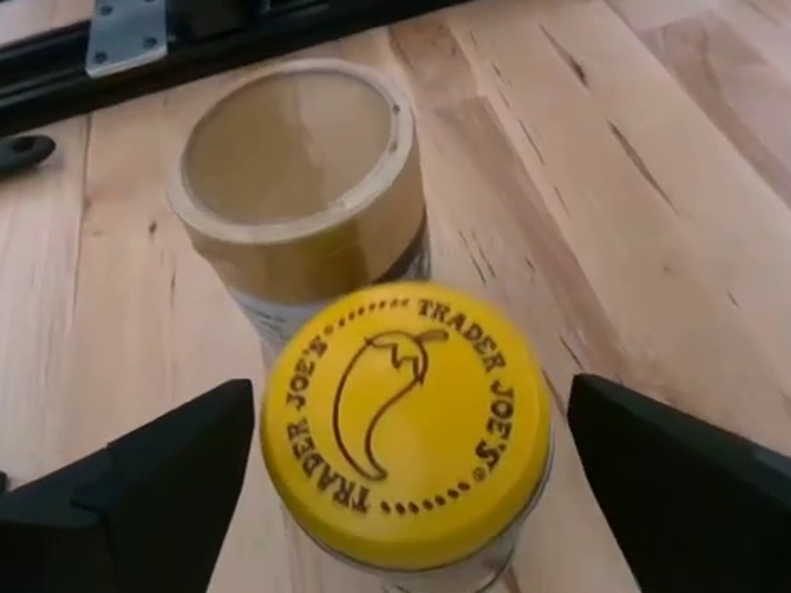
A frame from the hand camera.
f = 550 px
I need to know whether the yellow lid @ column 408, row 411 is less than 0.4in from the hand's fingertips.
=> nope
